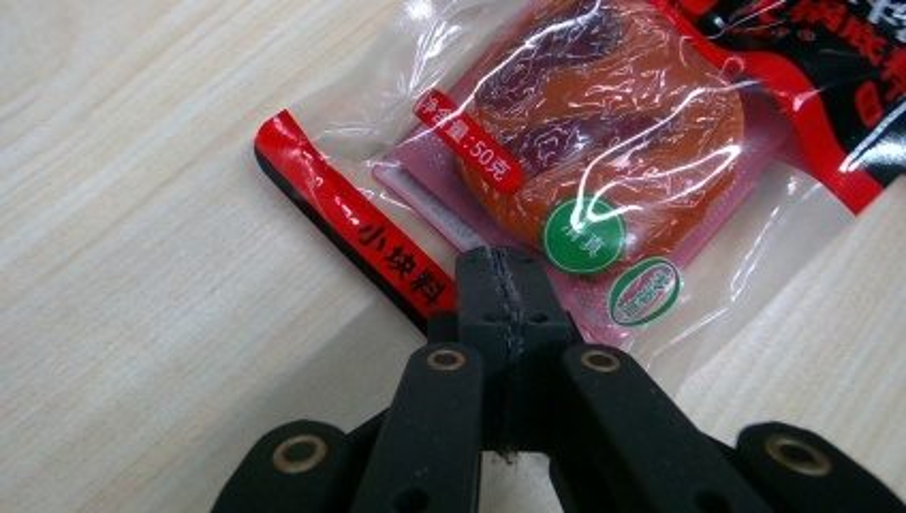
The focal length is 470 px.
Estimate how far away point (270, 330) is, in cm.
10.9
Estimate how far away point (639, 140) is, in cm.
10.4
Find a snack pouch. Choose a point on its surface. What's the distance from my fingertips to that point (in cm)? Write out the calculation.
Where the fingertips would meet: at (492, 287), depth: about 11.4 cm
Snack pouch: at (537, 122), depth: about 10.3 cm
Ahead = object depth - fingertip depth = 10.3 - 11.4 = -1.1 cm
Right of the fingertips: about 0.9 cm
Down from the fingertips: about -3.7 cm
Distance = sqrt(ahead^2 + right^2 + down^2) = sqrt((-1.1)^2 + 0.9^2 + (-3.7)^2) = 4.0 cm
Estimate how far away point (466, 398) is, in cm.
6.1
